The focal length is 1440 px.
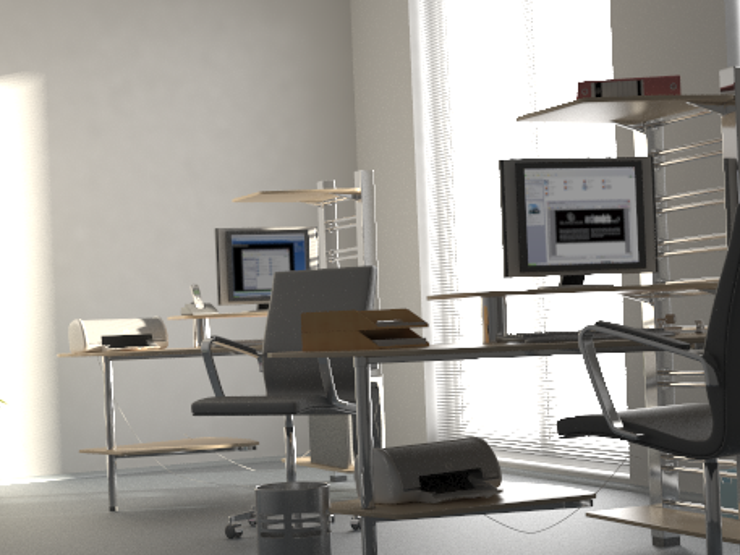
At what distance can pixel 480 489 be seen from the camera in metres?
4.30

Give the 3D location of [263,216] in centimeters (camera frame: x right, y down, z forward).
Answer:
(-65, -37, 881)

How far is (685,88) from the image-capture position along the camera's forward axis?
609 cm

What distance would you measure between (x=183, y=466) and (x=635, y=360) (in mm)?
3162

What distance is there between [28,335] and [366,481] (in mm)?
4553

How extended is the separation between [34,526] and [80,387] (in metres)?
2.19

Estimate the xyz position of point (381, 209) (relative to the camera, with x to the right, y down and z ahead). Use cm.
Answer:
(7, -41, 880)

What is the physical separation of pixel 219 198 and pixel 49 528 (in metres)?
3.08

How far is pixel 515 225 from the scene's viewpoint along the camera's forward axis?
453 cm

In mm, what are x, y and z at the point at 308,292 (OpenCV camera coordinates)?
(-255, 62, 5955)

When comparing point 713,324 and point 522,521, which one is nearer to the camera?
point 713,324

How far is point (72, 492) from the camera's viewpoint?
745 centimetres

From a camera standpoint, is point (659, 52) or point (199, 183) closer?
point (659, 52)

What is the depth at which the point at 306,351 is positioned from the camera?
13.8 feet

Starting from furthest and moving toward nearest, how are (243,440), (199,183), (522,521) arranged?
(199,183) > (243,440) > (522,521)

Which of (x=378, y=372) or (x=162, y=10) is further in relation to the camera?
(x=162, y=10)

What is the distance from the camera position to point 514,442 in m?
7.75

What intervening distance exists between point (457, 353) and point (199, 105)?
203 inches

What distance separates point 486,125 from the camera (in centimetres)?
798

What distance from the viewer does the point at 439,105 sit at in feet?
27.1

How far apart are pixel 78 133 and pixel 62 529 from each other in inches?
120

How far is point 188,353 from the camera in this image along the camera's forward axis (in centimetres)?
662

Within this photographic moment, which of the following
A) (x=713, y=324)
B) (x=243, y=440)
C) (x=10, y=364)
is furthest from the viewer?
(x=10, y=364)
